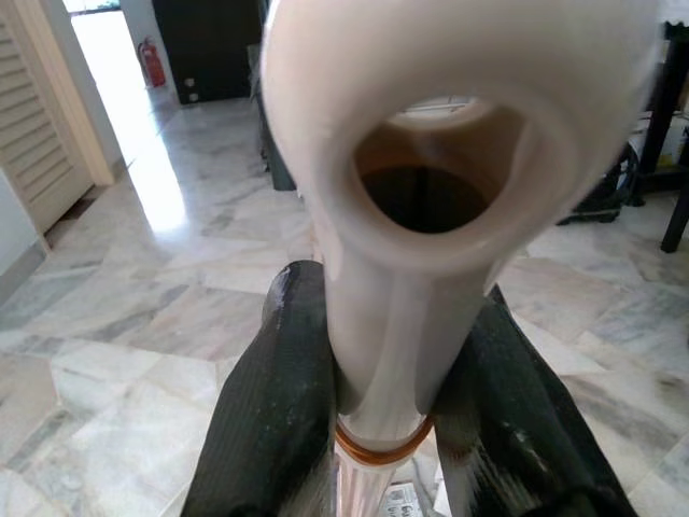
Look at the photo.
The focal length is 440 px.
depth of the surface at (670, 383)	100.0cm
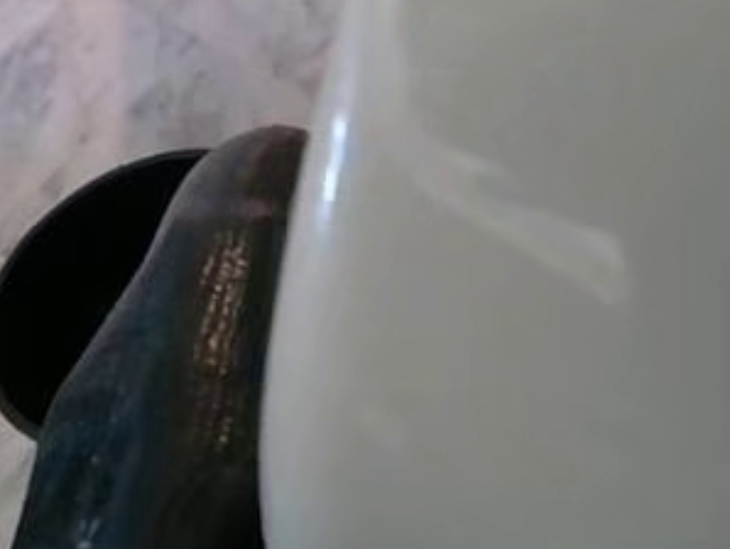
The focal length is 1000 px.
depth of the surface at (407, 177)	7.0cm
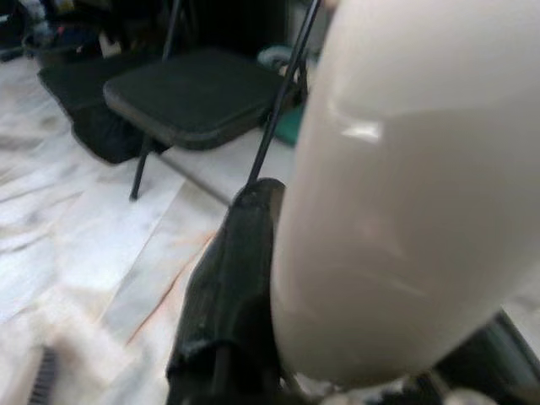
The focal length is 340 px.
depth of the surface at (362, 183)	5.6cm
